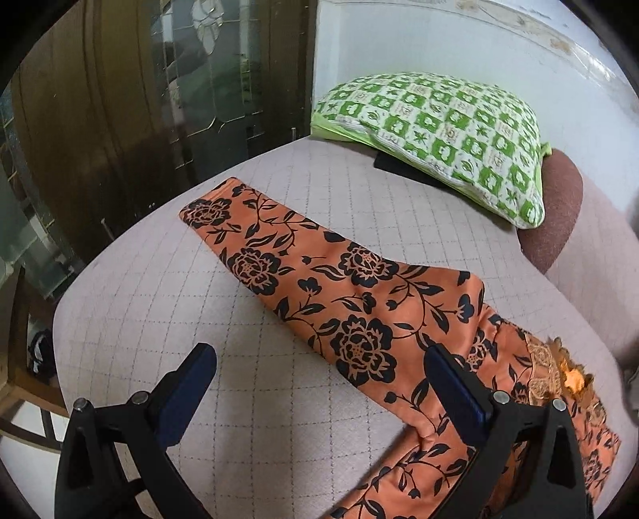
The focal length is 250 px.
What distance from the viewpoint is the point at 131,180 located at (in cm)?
54.1

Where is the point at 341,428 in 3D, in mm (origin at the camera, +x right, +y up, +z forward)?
(19, -137, 184)

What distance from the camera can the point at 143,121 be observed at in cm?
45.7

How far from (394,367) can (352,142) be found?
0.48 meters

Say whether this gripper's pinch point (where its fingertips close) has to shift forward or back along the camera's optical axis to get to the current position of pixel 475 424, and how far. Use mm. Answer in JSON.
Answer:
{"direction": "back", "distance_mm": 74}

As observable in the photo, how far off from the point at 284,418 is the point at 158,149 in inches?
30.51

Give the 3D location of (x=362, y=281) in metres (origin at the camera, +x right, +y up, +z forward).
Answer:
(0.048, -0.009, 0.271)

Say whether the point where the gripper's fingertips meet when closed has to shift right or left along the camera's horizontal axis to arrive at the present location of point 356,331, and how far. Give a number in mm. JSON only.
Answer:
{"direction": "right", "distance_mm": 38}

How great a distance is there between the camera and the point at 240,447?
0.542 feet

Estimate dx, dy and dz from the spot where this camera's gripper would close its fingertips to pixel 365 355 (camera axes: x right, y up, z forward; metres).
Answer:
(0.044, -0.044, 0.091)

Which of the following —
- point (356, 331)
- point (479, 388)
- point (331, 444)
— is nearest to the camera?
point (479, 388)

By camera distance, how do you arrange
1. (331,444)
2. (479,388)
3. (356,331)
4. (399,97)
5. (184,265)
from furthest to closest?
(399,97) → (184,265) → (356,331) → (331,444) → (479,388)

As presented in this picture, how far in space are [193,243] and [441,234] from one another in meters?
0.37

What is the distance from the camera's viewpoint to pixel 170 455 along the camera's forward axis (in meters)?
0.15

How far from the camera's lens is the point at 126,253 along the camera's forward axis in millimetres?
294

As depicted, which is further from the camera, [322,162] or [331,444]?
[322,162]

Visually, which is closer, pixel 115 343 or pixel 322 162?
pixel 115 343

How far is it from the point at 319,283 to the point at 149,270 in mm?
233

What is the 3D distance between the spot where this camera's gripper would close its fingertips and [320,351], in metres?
0.10

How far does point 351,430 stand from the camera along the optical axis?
183 mm

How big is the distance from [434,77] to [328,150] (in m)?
0.31

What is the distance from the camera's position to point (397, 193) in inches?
15.98

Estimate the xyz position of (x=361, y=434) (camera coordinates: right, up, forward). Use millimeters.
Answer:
(37, -142, 181)

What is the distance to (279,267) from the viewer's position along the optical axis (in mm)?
286

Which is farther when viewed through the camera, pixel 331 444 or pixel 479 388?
pixel 331 444

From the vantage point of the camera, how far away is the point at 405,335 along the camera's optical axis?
227mm

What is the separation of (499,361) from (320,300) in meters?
0.22
